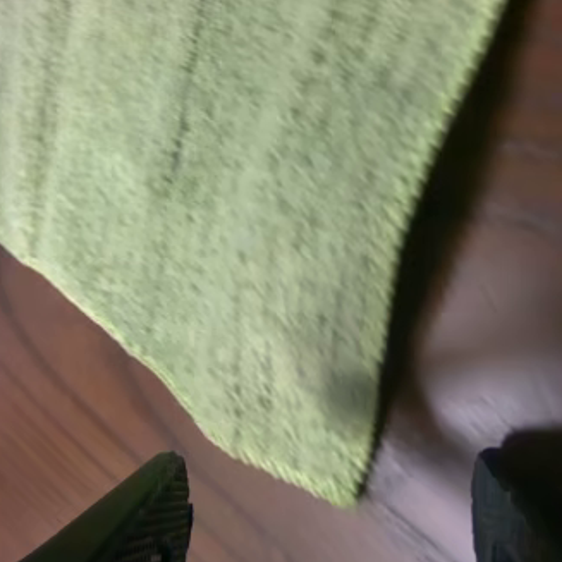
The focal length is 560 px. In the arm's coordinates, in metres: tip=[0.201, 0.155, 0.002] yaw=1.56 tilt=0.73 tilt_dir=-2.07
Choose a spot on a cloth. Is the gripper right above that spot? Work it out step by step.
Cloth: pixel (177, 131)
Where the gripper would land: (383, 460)
Error right in the picture: about -0.061 m
Error up in the picture: about 0.068 m
Picture right, in the arm's axes = (cos(yaw), sin(yaw)) = (cos(1.56), sin(1.56)) = (0.011, 1.000)
Picture up, in the arm's axes = (-sin(yaw), cos(yaw)) = (-1.000, 0.011)
Move = error right * picture right + error up * picture up = -0.061 * (0.011, 1.000) + 0.068 * (-1.000, 0.011) = (-0.069, -0.060) m
Target = tip + move = (0.201, 0.155) + (-0.069, -0.060) = (0.132, 0.095) m
Length of the move = sqrt((-0.069)^2 + (-0.060)^2) = 0.091 m
Lined up (within 0.02 m)? 0.091 >= 0.02, so no
